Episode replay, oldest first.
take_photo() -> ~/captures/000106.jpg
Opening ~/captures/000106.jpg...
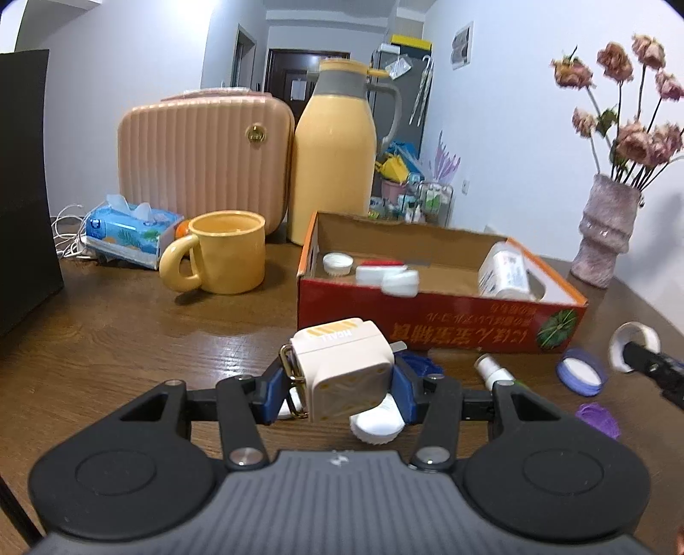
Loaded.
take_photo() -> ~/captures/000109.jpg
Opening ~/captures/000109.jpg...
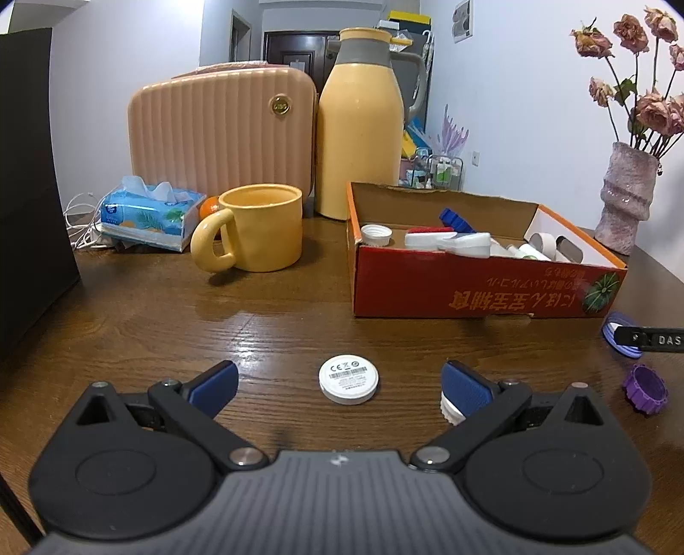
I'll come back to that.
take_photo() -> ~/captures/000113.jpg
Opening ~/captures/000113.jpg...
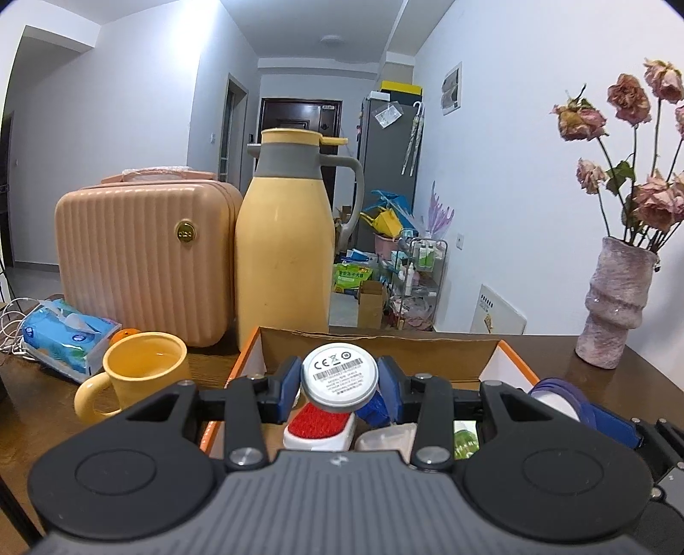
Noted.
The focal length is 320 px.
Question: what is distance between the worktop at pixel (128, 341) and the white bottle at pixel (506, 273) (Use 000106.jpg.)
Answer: Around 39.3 centimetres.

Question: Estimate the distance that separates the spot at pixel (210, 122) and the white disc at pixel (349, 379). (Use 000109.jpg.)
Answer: Around 40.8 centimetres.

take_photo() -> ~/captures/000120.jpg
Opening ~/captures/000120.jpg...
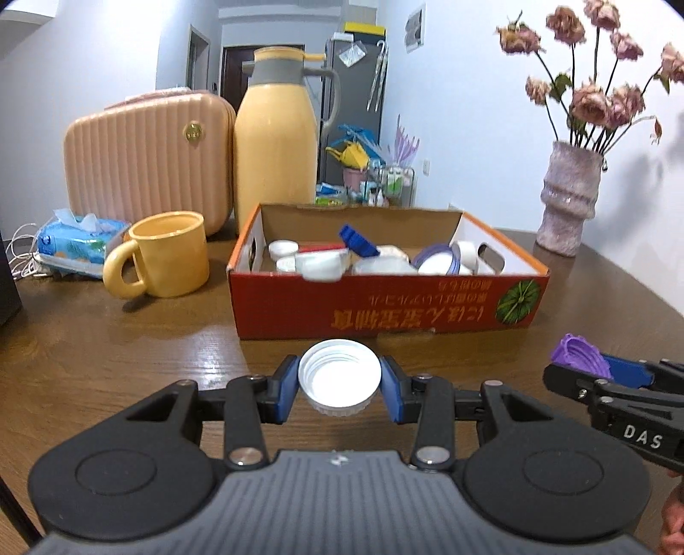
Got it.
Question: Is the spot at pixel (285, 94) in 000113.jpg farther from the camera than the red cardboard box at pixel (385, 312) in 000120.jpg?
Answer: Yes.

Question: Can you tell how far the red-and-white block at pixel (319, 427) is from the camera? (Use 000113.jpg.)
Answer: Around 24.3 centimetres.

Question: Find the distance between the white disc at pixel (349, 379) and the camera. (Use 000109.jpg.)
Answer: Around 21.0 centimetres.

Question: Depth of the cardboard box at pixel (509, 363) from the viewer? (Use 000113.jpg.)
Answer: Around 36.2 centimetres.

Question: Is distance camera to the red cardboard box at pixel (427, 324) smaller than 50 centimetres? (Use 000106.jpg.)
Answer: Yes.

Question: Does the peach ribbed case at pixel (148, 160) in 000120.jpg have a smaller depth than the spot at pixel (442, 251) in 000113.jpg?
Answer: Yes.

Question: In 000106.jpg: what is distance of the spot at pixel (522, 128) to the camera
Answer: Around 117.3 centimetres.

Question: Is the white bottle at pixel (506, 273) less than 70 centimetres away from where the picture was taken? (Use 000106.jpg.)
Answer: Yes.

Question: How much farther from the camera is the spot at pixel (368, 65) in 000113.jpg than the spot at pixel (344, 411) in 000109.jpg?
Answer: 347.5 centimetres.

